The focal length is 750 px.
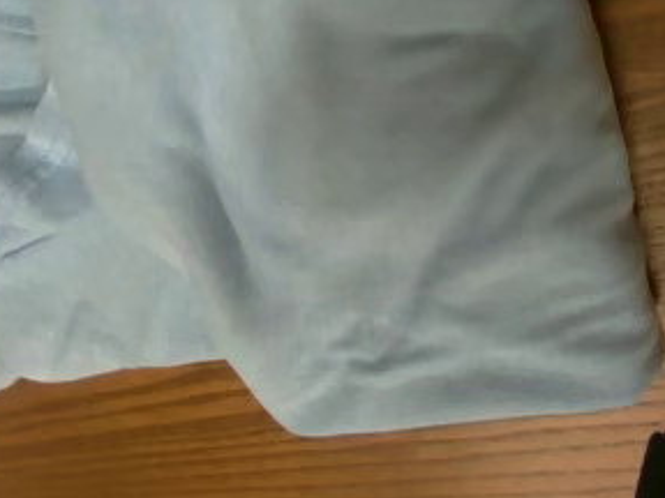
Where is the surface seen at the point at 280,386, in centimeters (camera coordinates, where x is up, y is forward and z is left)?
(-4.8, 27.0, 1.9)

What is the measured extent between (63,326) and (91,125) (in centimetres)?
10.3

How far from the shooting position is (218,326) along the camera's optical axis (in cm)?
26.2

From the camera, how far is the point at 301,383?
269 millimetres

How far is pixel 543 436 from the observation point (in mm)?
276

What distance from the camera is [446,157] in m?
0.215

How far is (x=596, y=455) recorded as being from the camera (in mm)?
274

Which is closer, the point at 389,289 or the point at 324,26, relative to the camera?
the point at 324,26

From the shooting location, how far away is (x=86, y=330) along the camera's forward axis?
297 millimetres

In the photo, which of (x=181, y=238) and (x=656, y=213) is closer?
(x=656, y=213)

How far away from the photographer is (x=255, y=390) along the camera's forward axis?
0.901 feet

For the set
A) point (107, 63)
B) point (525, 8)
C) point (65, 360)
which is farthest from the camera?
point (65, 360)

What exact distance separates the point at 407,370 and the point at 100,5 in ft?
0.503

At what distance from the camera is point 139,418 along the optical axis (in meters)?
0.331

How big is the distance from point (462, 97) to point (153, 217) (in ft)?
0.345

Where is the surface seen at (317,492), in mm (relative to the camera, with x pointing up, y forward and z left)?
(-102, 324, 7)

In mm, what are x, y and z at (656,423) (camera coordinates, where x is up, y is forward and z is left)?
(-57, 259, -107)

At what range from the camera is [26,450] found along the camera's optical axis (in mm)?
366

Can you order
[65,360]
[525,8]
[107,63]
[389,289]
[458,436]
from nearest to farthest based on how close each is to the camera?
1. [525,8]
2. [107,63]
3. [389,289]
4. [458,436]
5. [65,360]

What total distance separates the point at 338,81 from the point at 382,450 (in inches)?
6.19

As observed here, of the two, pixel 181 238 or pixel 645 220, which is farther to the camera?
pixel 181 238

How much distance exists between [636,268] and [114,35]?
0.546 feet

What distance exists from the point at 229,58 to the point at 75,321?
142mm
